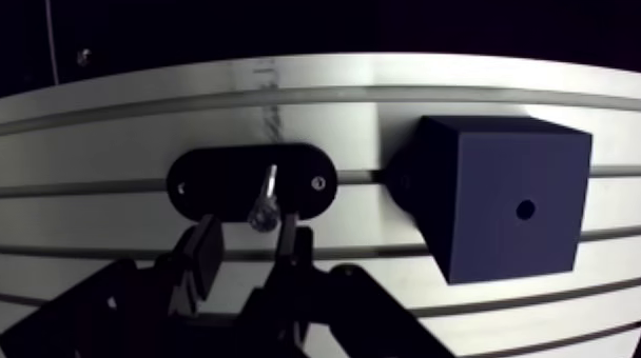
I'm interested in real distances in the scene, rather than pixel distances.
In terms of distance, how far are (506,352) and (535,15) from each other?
25.6 centimetres

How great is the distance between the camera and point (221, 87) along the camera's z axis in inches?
9.04

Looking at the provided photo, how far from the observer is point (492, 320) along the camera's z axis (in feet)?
0.886

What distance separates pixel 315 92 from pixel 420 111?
6.3cm

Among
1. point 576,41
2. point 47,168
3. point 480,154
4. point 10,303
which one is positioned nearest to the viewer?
point 480,154

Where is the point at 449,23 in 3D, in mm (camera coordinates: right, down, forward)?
(77, -94, 221)

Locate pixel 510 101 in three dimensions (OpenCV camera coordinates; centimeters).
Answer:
(12.0, -5.0, 23.3)

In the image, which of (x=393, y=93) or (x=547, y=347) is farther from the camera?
(x=547, y=347)

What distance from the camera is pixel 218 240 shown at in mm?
175

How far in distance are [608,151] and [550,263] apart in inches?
4.73

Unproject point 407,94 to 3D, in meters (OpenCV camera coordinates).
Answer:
(0.052, -0.051, 0.236)

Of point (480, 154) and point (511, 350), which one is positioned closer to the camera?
point (480, 154)

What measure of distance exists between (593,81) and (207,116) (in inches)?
10.02

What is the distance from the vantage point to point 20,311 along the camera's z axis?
0.917 feet

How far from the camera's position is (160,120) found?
235 mm

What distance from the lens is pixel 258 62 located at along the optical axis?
8.91 inches

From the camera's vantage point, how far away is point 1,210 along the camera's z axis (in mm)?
253

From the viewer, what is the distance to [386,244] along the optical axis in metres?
0.261

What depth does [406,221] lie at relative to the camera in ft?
0.822

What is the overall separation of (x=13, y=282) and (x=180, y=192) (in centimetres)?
20.7

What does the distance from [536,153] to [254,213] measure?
0.136 metres

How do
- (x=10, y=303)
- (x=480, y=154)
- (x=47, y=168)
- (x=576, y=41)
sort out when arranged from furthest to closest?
(x=10, y=303) → (x=47, y=168) → (x=576, y=41) → (x=480, y=154)
